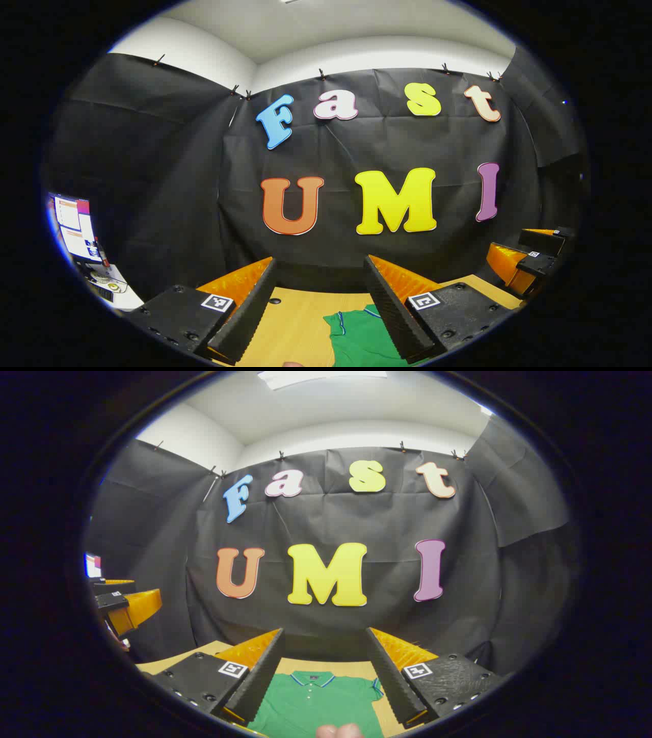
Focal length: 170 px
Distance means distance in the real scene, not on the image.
the spot at (443, 281) / the spot at (368, 301) distance: 15.8 inches
camera-to-spot at (443, 281) distance: 19.6 inches
the spot at (368, 301) depth estimate: 18.8 inches
